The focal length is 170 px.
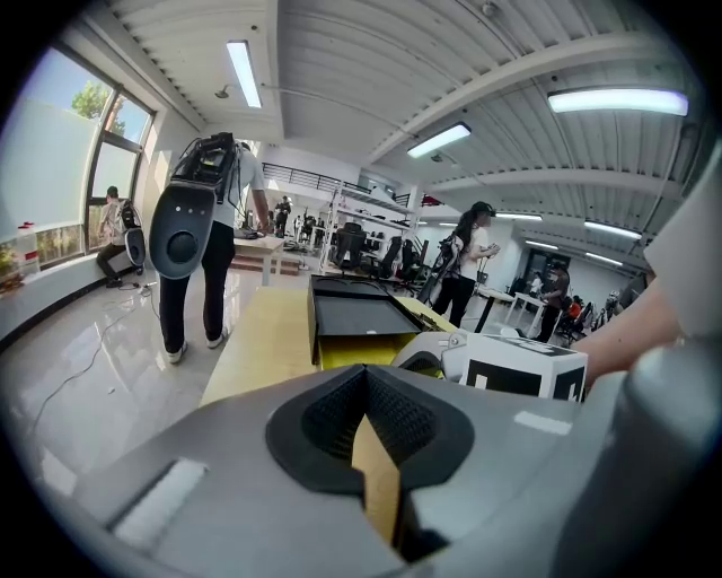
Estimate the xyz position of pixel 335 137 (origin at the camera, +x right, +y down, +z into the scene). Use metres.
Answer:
(-2.847, -14.829, 13.356)

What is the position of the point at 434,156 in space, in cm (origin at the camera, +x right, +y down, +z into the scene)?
(644.2, -1209.6, 1267.0)

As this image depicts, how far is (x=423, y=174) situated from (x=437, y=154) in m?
4.383

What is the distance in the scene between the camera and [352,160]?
16.615 metres

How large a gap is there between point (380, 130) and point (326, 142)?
19.927ft

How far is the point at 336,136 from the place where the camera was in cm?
1315.8

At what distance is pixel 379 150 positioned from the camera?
14.069m

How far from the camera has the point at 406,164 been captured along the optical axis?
16.012 m

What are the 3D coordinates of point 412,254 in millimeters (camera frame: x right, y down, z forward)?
(5155, -3614, 17826)

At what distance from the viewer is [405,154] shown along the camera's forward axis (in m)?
14.315

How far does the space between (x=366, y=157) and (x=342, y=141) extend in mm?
3386

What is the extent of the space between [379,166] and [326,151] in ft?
20.601

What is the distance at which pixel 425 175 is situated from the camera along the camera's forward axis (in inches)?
679.18

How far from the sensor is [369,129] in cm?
1178.6

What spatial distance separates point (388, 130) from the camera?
37.898 ft

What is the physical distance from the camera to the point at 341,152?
15.883 m
